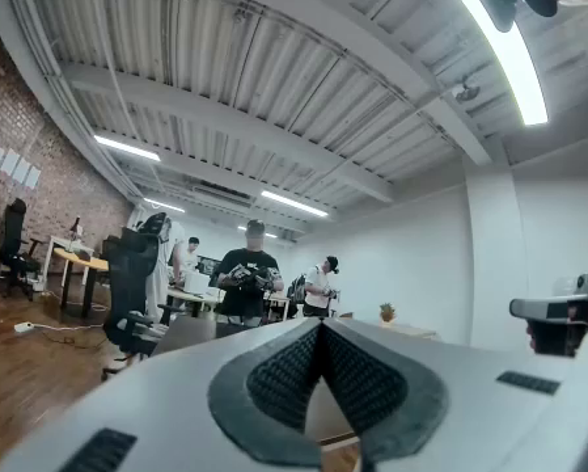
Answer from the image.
[INFO] the surface at 397,45 z-depth: 0.97 metres
[INFO] the surface at 267,97 z-depth: 1.94 metres
[INFO] the surface at 457,197 observed depth: 2.03 metres
[INFO] the surface at 290,76 depth (from camera): 1.63 metres
[INFO] the surface at 359,256 z-depth: 3.63 metres
[INFO] distance camera to the surface at 441,169: 2.24 metres
[INFO] d(the surface at 457,197, the surface at 290,76): 2.48 metres
[INFO] depth at the surface at 313,196: 4.15 metres
